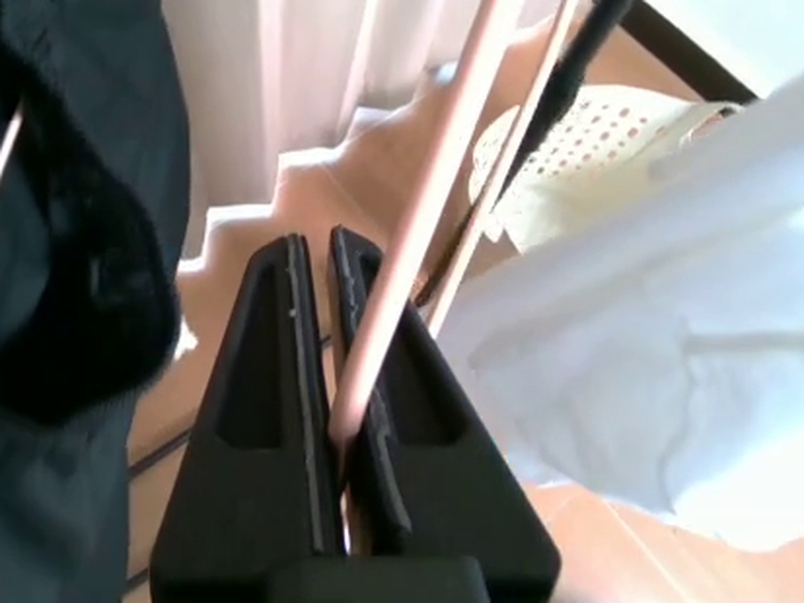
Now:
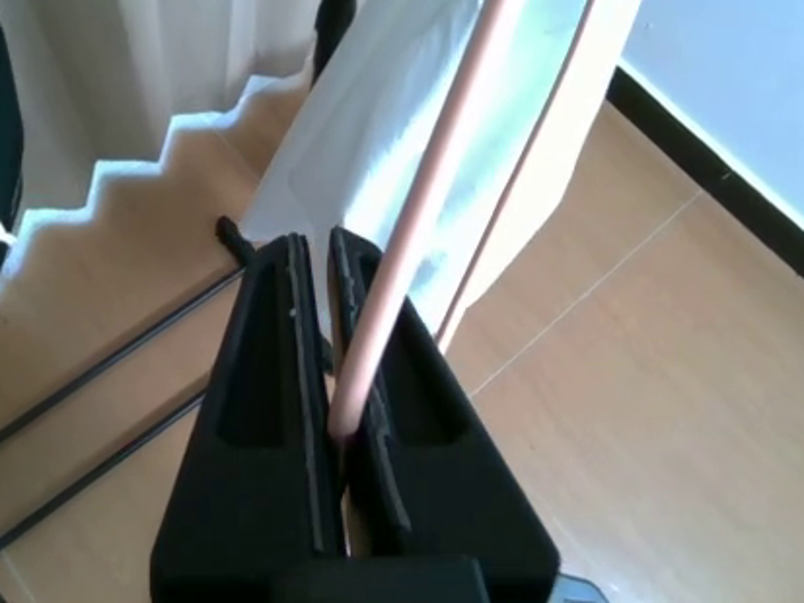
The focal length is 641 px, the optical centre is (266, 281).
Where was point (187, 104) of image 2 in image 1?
[297, 142]
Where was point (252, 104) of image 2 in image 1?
[358, 135]
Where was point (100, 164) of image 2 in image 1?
[212, 211]
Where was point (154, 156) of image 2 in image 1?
[267, 199]
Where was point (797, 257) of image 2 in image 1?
out of view
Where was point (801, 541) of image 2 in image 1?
out of view
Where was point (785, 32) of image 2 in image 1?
out of view
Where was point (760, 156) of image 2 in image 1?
out of view
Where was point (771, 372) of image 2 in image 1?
out of view
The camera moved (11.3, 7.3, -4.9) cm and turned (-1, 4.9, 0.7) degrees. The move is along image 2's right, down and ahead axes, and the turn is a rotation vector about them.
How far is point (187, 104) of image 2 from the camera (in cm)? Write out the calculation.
Match in image 1: (297, 142)
Lens distortion: small
With the camera's turn undone = (297, 142) rotated by (1, -4.9, -0.7) degrees = (240, 130)
Shift in x = 240 - 187 = 53 px
Pixels from centre = 240 - 266 = -26 px
Depth = (focal length · move right - pixels from centre · move ahead) / shift = (641 · 11.3 - (-26) · (-4.9)) / 53 = (7243.3 - 127.4) / 53 = 7115.9 / 53 = 134.3 cm
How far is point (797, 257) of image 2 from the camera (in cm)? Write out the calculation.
Match in image 1: out of view, so can't triangulate
Depth by eye ≈ 132.1 cm
